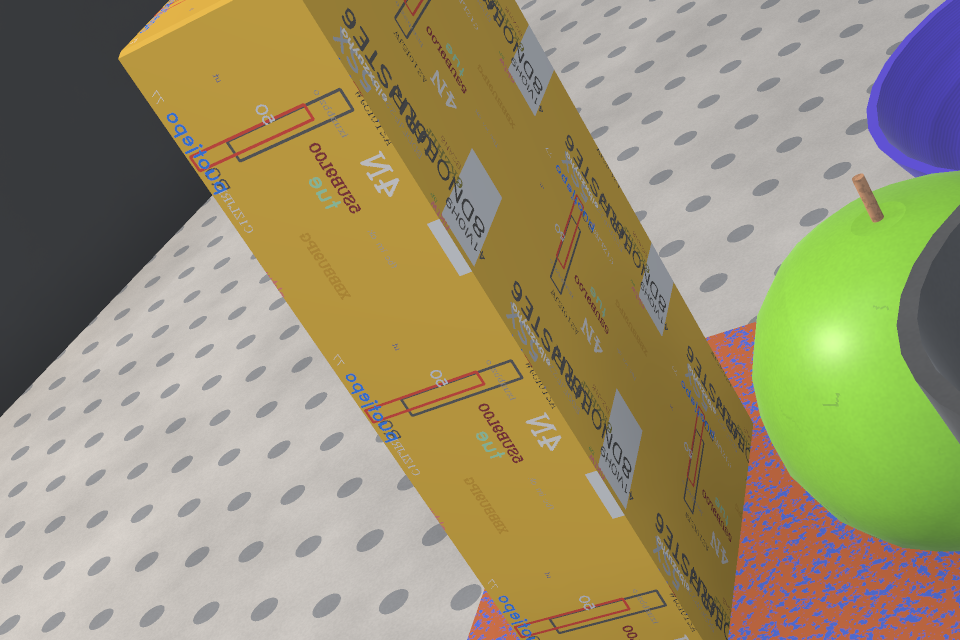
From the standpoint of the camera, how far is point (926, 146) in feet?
1.46

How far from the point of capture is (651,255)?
38.9 centimetres

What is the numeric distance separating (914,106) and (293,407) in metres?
0.25

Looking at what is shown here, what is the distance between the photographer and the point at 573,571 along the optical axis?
337 millimetres

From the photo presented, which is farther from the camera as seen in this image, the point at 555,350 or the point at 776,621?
the point at 776,621

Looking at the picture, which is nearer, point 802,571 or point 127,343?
point 802,571

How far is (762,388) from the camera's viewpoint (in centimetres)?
32.6

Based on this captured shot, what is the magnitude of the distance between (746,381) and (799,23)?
0.801 ft

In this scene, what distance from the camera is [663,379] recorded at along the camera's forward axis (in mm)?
369

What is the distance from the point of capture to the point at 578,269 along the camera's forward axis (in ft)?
1.13

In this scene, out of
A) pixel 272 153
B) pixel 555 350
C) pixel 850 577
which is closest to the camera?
pixel 272 153

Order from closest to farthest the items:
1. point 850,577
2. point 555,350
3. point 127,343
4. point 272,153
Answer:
point 272,153, point 555,350, point 850,577, point 127,343

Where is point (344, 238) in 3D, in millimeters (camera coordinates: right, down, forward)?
(-26, -15, 302)

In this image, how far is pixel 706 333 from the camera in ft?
1.54

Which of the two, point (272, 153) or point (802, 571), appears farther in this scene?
point (802, 571)

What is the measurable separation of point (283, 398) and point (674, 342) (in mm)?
243

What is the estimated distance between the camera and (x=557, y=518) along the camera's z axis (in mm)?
329

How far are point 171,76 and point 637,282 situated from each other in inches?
5.17

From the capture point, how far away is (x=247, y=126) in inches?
11.51

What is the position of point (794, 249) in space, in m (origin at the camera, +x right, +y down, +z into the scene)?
(0.067, -0.015, 0.337)

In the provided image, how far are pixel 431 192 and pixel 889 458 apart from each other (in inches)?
3.95

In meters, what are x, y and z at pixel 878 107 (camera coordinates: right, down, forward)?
(0.112, -0.059, 0.445)

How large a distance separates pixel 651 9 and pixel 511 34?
0.40m
